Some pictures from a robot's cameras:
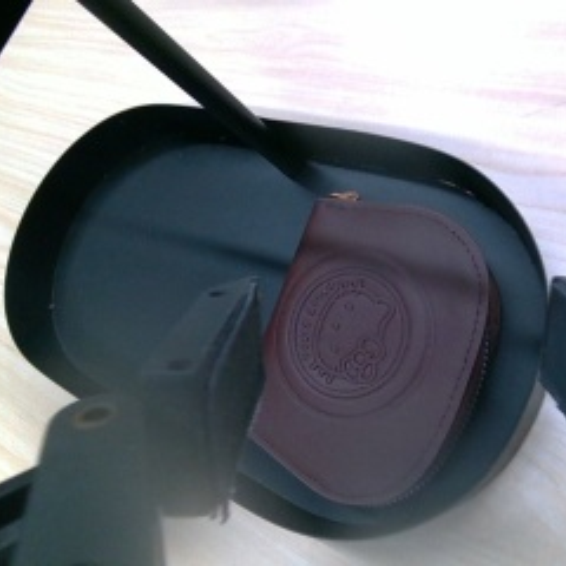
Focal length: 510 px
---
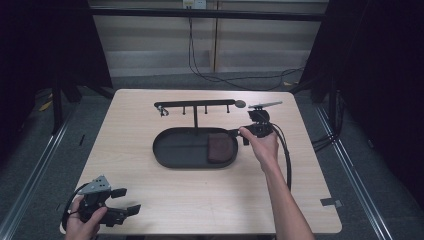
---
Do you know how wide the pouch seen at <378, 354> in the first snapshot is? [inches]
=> 3.2
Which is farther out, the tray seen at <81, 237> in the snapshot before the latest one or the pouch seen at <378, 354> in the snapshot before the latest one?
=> tray
